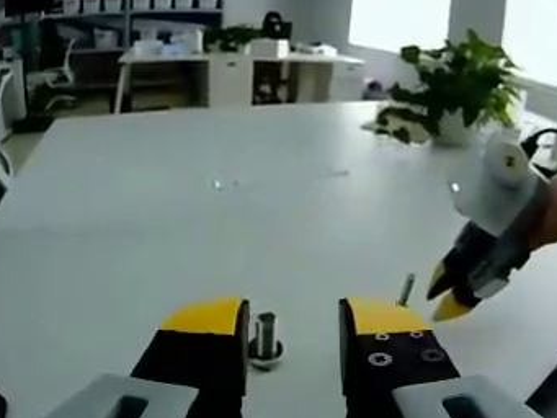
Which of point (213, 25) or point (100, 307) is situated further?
point (213, 25)

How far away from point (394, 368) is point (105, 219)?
0.55m

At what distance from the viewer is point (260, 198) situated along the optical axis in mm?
637

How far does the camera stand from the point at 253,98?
11.224 feet

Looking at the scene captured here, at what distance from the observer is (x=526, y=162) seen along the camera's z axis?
0.21m

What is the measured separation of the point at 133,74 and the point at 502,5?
4.46 meters

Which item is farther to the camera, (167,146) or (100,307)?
(167,146)

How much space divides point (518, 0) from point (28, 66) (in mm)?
5073

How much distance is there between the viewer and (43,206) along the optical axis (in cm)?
53.3

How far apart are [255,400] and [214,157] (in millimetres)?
600

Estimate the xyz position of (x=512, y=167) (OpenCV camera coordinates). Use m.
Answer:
(0.176, -0.024, 0.217)

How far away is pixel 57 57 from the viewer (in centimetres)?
362.4

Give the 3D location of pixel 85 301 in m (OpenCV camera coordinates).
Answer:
(-0.235, 0.124, 0.371)

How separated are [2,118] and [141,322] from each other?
3.66m

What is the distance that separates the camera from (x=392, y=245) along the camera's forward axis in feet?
1.71

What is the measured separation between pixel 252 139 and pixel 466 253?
2.293 ft

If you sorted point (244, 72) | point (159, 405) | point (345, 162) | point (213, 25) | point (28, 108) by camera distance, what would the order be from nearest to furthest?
point (159, 405) → point (345, 162) → point (244, 72) → point (28, 108) → point (213, 25)

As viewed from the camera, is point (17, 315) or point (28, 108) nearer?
point (17, 315)

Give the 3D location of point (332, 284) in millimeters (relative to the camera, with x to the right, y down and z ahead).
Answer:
(69, 101, 444)

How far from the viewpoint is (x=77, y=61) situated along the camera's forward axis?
4.20 metres

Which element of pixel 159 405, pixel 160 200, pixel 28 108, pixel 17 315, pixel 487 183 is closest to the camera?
pixel 159 405

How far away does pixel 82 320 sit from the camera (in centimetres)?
34.5

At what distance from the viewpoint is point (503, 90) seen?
0.82 m
